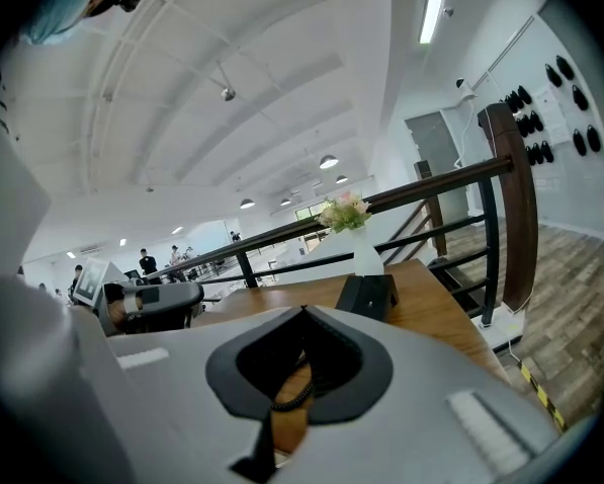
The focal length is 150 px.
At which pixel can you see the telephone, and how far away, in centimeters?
(368, 294), 34.9 centimeters

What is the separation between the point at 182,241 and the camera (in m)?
4.940

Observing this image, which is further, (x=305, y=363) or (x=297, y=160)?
(x=297, y=160)

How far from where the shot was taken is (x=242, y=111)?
283.1 cm

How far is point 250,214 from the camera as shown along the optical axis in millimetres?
6275

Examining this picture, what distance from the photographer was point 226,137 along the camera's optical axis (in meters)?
3.509

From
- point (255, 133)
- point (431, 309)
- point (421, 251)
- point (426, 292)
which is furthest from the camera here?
point (255, 133)

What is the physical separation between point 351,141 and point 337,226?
18.829 feet

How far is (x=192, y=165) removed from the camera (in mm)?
4072

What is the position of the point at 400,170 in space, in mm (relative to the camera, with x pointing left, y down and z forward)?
(-2307, -1650, 3012)

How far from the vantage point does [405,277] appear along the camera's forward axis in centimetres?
48.7

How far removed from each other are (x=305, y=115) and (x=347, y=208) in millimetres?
4537

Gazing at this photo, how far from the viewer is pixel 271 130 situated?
3.758 m

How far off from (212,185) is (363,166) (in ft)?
20.068

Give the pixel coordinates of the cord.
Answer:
(290, 387)

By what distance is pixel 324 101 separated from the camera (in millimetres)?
3068

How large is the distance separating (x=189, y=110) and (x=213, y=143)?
138.9cm

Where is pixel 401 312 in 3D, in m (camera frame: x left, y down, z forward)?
(-0.264, 0.191, 0.351)

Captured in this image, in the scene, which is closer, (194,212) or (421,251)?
(421,251)
